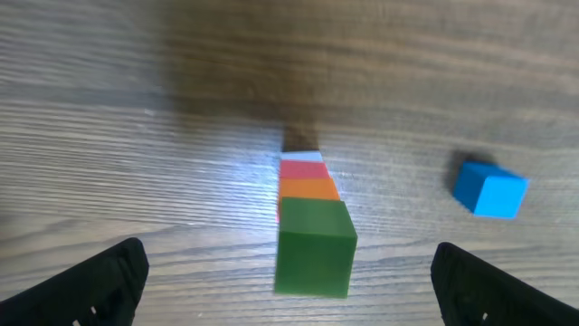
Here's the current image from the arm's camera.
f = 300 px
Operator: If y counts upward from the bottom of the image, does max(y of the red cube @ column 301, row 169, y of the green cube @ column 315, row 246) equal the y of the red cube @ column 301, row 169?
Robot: Yes.
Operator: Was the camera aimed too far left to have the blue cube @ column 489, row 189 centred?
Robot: Yes.
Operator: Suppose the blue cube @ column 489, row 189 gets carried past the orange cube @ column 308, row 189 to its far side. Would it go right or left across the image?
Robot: Left.
